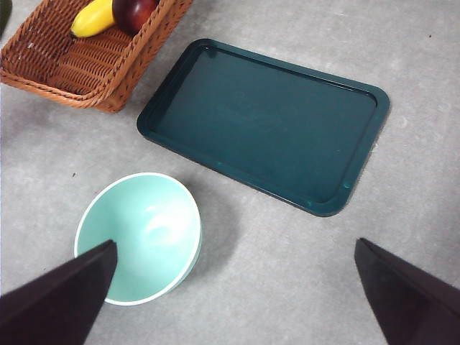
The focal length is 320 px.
> Along the approach axis only, how far from the fingertips to the dark tray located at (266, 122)?
About 266 millimeters.
> Sideways, where's the mint-green bowl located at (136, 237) compared to the fingertips?
Left: 106 millimeters.
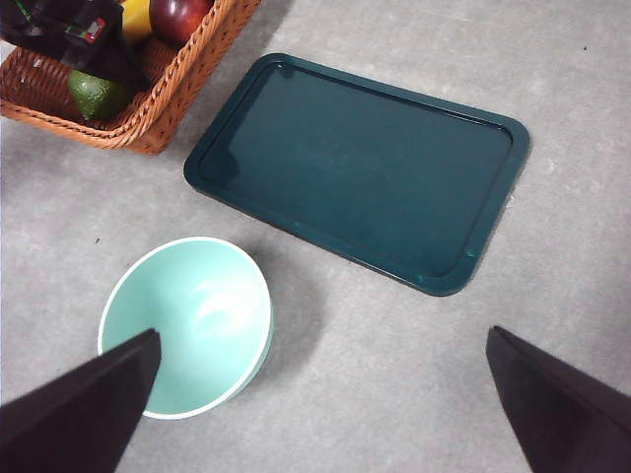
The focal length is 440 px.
> Along the approach axis only, how far from the fingertips to the pale green bowl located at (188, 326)?
About 191 millimeters.
> Sideways, where's the wicker basket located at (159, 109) compared to the fingertips?
Left: 138 millimeters.
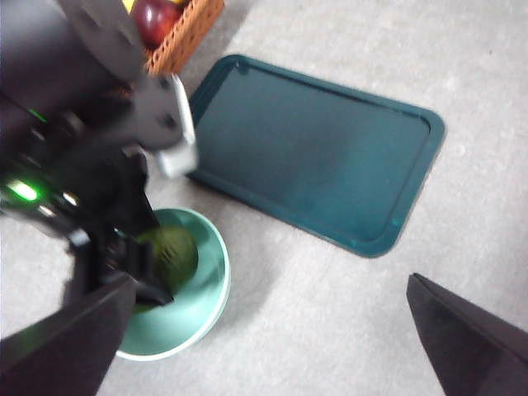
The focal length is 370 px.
> Along the approach axis only, how far from the fingertips to the bowl located at (206, 306)?
About 170 millimeters.
> Sideways, where's the avocado located at (170, 252) compared to the fingertips?
Left: 77 millimeters.
